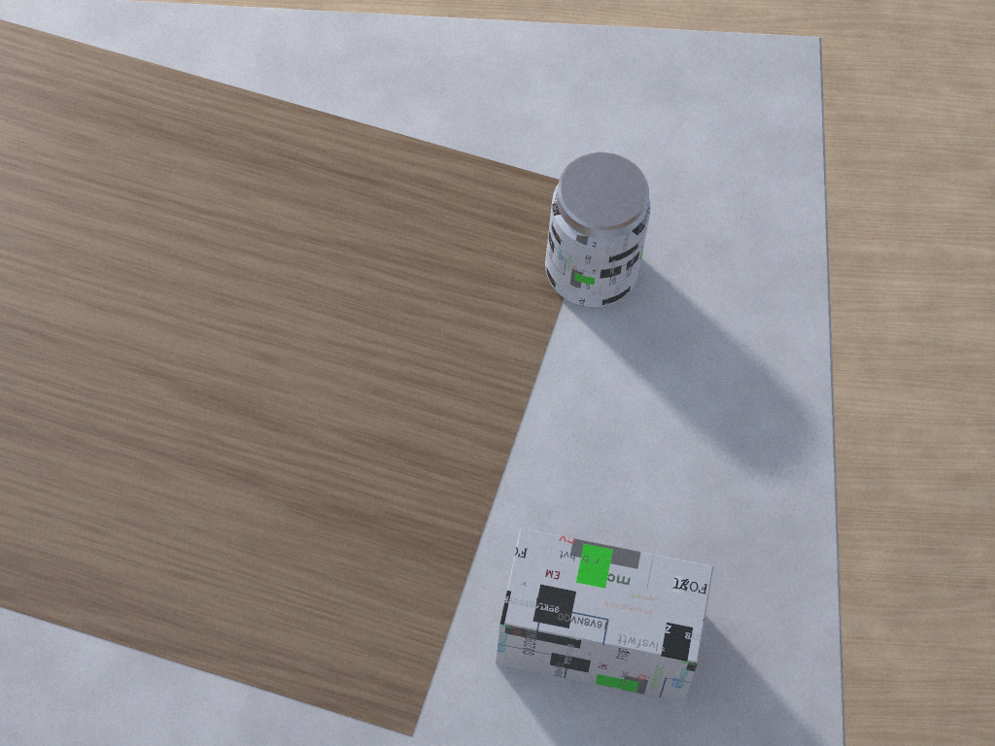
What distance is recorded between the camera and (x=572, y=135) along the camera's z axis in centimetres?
162.9

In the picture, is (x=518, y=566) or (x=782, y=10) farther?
(x=782, y=10)

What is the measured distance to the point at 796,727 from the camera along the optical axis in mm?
1432

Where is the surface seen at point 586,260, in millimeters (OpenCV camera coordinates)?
(59, -75, 1503)

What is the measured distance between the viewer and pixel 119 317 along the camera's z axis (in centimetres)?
154.7

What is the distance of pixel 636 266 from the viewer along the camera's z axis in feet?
5.049

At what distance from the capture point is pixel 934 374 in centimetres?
232.5

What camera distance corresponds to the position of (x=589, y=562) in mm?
1398

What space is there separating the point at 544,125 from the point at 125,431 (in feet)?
1.236

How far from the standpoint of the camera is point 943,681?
217.2cm

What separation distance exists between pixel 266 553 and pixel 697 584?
0.284 metres

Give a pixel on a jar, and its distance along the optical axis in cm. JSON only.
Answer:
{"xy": [598, 229], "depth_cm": 147.1}

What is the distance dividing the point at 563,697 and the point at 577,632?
0.076m

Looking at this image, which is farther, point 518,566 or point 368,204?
point 368,204

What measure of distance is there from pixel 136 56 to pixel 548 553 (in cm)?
51.3

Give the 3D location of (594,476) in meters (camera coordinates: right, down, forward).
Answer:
(0.064, 0.069, 1.506)

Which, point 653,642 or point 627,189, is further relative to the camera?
point 627,189

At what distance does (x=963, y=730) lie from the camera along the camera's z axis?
7.055 ft
